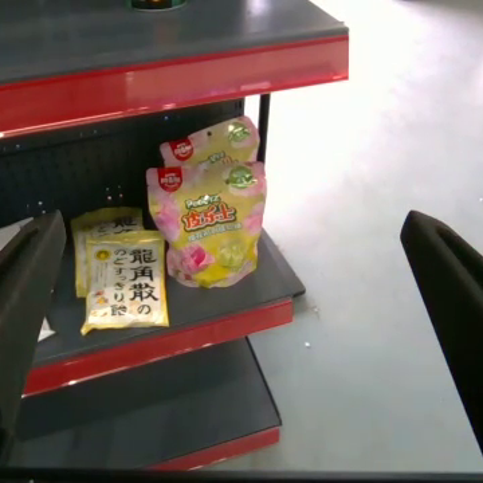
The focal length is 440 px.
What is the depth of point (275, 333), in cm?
137.1
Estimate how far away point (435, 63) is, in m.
2.512
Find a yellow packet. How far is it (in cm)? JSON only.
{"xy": [125, 301], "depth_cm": 69.3}
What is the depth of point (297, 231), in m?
1.684
